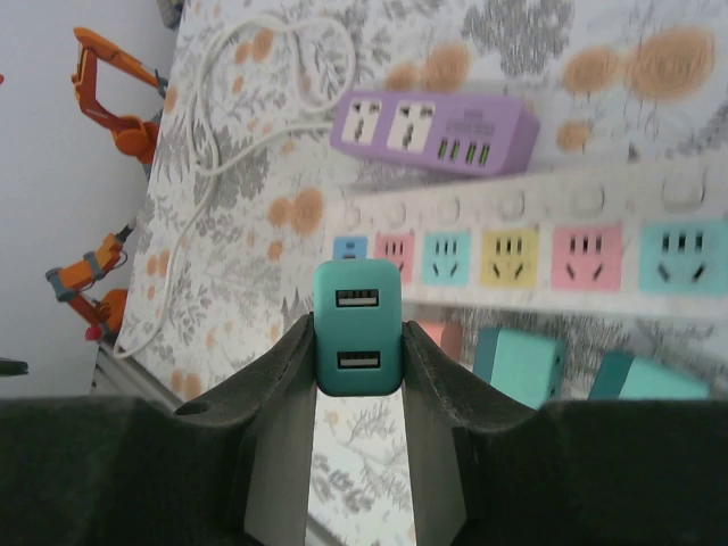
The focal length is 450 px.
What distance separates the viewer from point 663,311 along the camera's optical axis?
20.7 centimetres

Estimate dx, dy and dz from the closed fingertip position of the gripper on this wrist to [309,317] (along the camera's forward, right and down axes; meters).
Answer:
(-0.009, -0.016, -0.004)

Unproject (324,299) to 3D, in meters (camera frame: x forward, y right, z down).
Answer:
(0.129, -0.012, 0.008)

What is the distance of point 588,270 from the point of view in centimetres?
23.0

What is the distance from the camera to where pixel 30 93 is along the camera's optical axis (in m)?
0.60

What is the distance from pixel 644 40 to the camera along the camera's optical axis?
25.0cm

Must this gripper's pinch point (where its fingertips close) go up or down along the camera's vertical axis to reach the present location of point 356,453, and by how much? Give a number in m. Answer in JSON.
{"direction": "down", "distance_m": 0.127}

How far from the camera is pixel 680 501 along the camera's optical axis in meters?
0.03

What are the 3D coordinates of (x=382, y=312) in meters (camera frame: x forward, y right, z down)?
(0.128, 0.005, 0.012)

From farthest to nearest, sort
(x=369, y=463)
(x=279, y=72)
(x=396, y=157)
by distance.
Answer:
(x=279, y=72) > (x=369, y=463) > (x=396, y=157)

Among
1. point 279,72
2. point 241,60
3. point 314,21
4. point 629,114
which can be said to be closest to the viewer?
point 629,114

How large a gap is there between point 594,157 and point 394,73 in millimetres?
182

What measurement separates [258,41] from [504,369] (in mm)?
453

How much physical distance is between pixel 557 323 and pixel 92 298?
70.8cm

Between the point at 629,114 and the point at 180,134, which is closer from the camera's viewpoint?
the point at 629,114

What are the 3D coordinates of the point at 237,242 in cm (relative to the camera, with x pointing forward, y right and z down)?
(49.5, -14.3, -3.1)

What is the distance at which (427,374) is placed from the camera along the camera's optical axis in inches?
3.74

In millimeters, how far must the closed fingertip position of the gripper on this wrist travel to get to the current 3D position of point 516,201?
153

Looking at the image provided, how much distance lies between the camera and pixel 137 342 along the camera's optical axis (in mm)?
636

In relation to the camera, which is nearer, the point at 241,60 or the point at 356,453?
the point at 356,453

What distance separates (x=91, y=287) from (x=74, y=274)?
1.27 inches

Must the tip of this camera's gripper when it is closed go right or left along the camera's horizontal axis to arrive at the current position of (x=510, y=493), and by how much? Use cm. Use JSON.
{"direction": "right", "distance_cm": 1.6}

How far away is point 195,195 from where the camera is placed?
1.867 feet

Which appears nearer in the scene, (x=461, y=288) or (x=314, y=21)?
(x=461, y=288)

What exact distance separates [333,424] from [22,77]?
0.61 m

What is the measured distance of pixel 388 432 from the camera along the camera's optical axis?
339 mm

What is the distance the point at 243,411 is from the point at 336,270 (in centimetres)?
6.2
